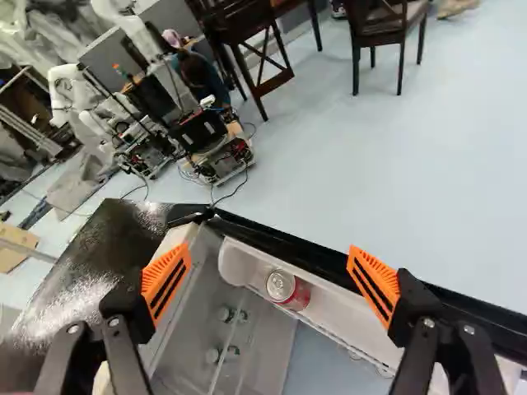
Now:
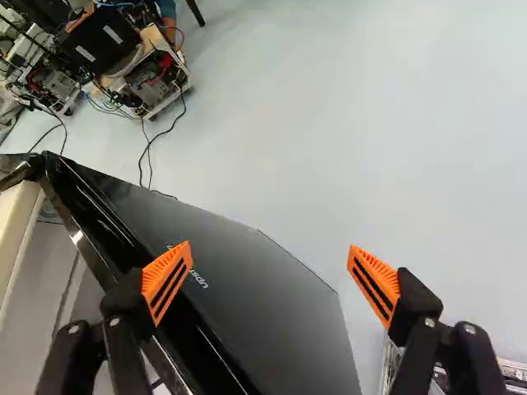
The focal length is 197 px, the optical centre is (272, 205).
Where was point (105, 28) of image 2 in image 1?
[205, 123]
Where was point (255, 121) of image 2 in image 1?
[308, 191]
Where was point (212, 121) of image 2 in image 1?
[269, 189]
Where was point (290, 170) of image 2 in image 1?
[342, 236]
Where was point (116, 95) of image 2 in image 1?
[197, 167]
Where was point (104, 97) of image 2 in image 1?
[191, 168]
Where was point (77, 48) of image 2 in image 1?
[183, 135]
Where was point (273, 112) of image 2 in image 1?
[324, 184]
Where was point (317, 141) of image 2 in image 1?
[368, 210]
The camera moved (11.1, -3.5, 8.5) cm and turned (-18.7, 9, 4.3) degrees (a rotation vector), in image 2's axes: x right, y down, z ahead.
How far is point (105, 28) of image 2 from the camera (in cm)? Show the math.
In image 1: (205, 123)
Lens distortion: too large to triangulate
Depth by eye ≈ 86.3 cm
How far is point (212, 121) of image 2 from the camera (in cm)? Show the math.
In image 1: (269, 189)
Lens distortion: small
Without the rotation = (269, 189) rotated by (18.7, -9, -4.3) degrees = (232, 121)
Parallax in x = 232 − 212 = 20 px
Pixels from centre = 232 − 272 = -40 px
Depth = (focal length × move right − pixels from centre × move ahead) / parallax = (197 × 11.1 − (-40) × 8.5) / 20 = (2186.7 − (-340)) / 20 = 2526.7 / 20 = 126.3 cm
